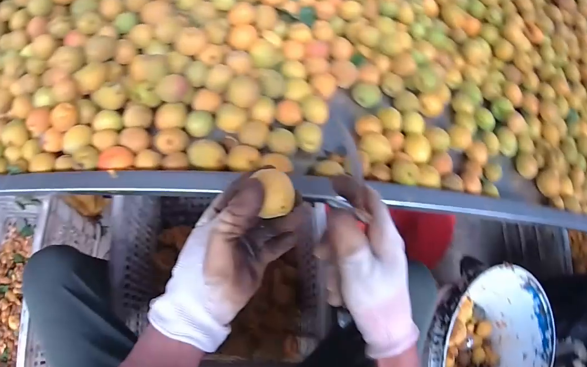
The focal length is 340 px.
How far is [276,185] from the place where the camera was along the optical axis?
27.7cm

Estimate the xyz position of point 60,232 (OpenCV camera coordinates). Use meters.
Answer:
(-0.477, 0.088, 0.577)

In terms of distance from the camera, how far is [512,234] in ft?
2.918

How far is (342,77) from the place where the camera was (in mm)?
518

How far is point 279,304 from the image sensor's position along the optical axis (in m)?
0.654

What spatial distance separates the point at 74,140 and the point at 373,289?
41.9cm

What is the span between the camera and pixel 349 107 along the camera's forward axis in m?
0.569

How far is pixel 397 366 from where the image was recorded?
0.245 metres

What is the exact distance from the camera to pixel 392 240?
0.264 meters

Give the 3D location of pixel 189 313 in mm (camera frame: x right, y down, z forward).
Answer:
(-78, 98, 236)

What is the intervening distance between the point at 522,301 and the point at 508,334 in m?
0.105

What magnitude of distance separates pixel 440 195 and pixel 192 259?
0.342 m

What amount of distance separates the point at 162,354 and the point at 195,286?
0.064 meters

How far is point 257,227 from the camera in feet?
1.052

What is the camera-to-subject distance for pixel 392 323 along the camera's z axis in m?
0.242

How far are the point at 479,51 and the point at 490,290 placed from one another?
486mm

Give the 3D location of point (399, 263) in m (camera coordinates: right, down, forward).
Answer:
(0.088, 0.060, 0.260)
